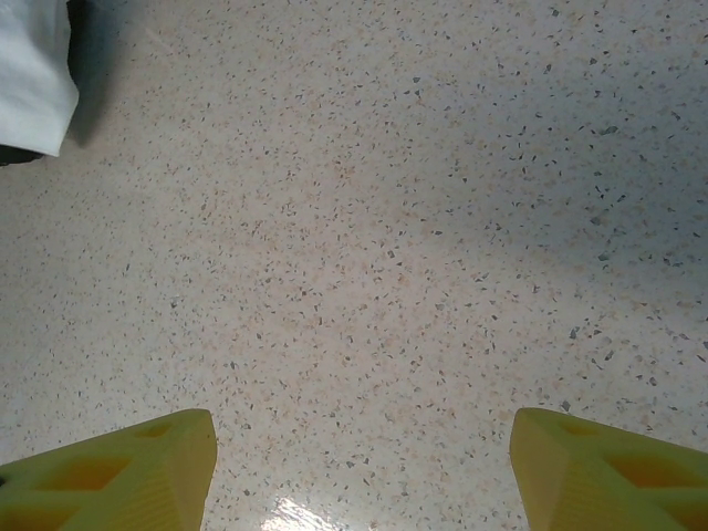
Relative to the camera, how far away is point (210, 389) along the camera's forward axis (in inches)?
10.82

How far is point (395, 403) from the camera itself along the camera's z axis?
220 millimetres

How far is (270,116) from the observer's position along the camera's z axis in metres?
0.299

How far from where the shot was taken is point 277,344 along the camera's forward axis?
259 mm

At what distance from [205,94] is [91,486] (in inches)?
12.74

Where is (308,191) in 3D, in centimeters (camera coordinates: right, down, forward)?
(-3.0, -4.9, 27.2)

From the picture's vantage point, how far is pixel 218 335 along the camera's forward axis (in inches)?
11.06

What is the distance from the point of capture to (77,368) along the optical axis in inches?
13.35

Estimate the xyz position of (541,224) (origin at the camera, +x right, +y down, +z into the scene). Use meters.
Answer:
(0.089, -0.022, 0.206)

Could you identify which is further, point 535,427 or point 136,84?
point 136,84

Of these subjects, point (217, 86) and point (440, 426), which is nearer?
point (440, 426)

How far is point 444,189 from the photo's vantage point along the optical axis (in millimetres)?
231

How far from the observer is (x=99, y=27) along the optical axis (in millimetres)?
431

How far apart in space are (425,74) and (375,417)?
0.194m

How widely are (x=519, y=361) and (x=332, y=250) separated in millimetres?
118

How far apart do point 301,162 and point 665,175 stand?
196 mm

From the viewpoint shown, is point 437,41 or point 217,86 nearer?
point 437,41

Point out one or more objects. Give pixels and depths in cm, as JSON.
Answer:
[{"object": "t-shirt", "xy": [31, 77], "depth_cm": 33.6}]
